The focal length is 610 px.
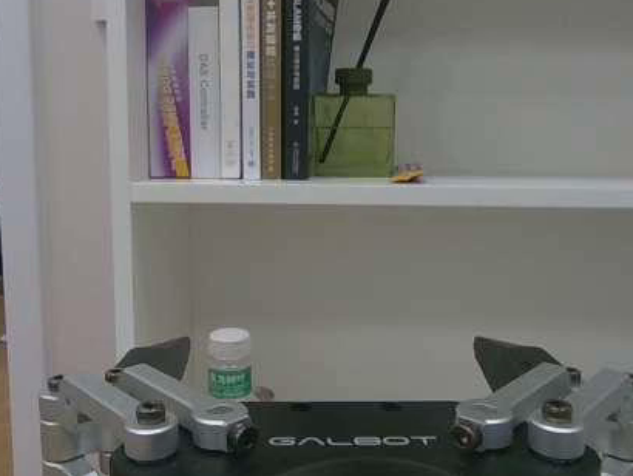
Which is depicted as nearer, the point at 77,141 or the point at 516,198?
the point at 516,198

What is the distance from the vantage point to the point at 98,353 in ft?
2.764

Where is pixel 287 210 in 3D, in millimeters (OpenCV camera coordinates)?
(-38, -36, 796)

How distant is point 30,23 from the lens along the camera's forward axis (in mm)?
766

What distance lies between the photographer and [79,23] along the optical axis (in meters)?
0.772

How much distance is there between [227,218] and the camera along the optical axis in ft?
2.625

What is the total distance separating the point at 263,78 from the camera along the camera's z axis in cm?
58.7

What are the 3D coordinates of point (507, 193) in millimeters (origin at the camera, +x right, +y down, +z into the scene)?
(171, -40, 548)

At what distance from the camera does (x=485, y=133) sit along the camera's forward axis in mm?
774

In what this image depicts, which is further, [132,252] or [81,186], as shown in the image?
[81,186]

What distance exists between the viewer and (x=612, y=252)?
0.794m

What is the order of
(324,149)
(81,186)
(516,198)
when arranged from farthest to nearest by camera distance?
(81,186)
(324,149)
(516,198)

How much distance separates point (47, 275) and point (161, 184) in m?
0.368

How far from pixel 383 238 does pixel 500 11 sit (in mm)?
321

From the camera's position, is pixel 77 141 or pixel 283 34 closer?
pixel 283 34

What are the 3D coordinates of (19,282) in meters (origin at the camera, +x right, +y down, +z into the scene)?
(-0.407, 0.060, 0.822)

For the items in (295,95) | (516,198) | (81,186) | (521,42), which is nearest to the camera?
(516,198)

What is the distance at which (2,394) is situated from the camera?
265.7 centimetres

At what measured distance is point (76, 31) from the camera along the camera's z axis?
773 mm

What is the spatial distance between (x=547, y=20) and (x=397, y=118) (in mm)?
220

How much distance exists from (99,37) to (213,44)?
0.270 meters

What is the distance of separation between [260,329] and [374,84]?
1.169 feet

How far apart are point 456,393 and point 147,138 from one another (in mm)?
523
